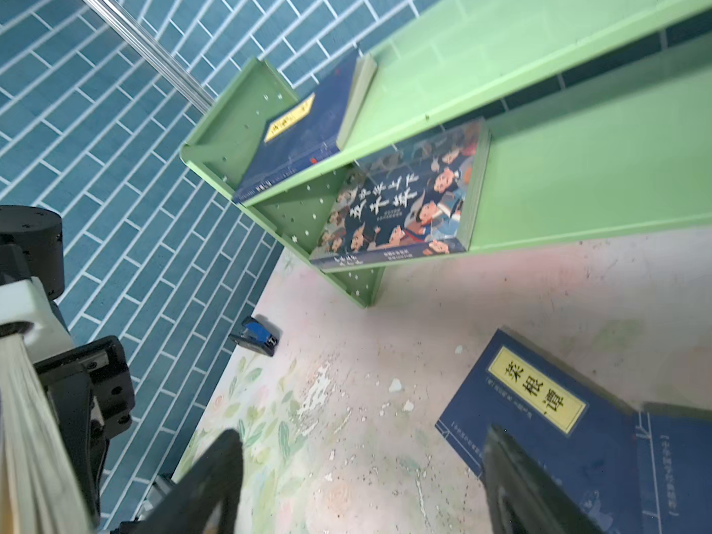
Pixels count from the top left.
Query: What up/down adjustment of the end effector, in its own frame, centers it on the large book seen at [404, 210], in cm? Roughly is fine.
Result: down: 6
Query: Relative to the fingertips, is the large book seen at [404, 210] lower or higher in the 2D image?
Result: Higher.
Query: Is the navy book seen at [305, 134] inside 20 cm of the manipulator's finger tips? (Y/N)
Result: N.
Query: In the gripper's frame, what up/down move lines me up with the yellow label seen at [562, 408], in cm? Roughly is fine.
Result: down: 18
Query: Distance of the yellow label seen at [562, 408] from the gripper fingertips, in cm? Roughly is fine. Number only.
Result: 32
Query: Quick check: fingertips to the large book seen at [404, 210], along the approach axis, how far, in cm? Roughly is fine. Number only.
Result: 33
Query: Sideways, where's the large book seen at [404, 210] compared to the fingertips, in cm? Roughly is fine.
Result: right: 6
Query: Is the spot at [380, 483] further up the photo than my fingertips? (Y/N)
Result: N.
